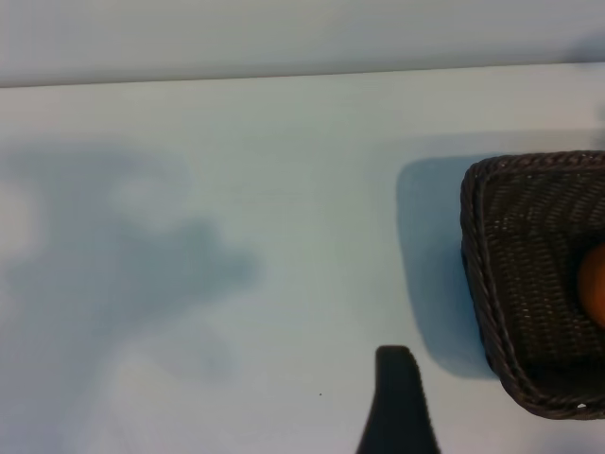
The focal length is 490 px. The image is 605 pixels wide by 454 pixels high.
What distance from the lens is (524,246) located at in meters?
0.48

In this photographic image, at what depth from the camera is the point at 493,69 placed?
593 mm

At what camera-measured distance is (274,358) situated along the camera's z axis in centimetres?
41.0

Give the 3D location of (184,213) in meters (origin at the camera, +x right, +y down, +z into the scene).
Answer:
(-0.118, -0.001, 0.466)

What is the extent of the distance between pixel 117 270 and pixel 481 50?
47.7cm

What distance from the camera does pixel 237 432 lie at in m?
0.38

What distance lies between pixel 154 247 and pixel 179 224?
3.1 centimetres

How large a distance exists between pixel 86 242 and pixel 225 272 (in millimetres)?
129

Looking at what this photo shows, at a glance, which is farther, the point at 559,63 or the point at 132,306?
the point at 559,63

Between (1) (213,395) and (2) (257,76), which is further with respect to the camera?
(2) (257,76)

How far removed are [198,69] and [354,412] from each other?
0.40 metres

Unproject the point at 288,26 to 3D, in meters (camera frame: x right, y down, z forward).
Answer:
(-0.021, -0.199, 0.522)

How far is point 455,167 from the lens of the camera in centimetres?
51.7

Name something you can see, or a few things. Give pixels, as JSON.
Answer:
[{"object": "orange", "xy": [596, 294]}]

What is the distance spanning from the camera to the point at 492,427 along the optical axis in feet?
1.31

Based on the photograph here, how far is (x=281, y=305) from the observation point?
1.416ft

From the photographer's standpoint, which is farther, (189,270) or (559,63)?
(559,63)

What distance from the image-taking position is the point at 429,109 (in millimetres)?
553
